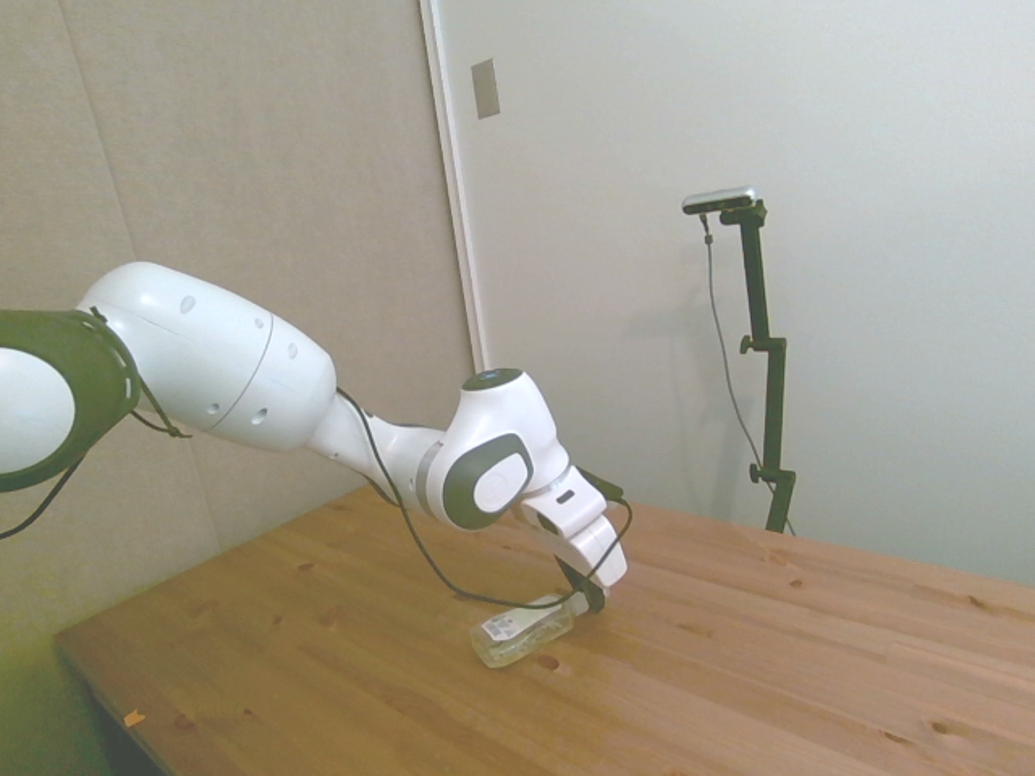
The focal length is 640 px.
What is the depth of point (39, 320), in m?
0.372
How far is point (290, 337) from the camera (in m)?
0.502
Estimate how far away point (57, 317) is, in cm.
38.5
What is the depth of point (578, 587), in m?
0.817
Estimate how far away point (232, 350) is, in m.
0.467
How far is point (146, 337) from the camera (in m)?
0.436
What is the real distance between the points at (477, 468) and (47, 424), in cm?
35.1
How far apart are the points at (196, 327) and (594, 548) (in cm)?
43.9
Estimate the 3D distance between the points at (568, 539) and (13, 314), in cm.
50.3
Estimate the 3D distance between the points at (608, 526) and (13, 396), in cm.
52.7
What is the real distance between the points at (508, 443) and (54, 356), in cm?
38.8
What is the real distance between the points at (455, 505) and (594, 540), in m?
0.163
